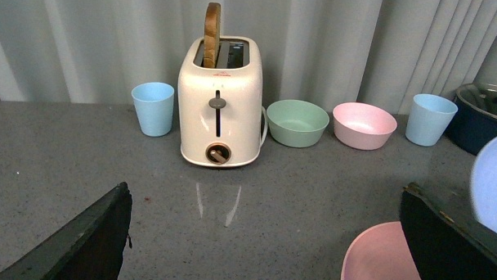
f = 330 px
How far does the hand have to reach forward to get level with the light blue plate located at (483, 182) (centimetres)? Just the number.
17.8
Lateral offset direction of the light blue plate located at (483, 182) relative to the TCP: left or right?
right
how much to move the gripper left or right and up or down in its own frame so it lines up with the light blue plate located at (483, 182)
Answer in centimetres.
24.4 to the right, 14.5 down
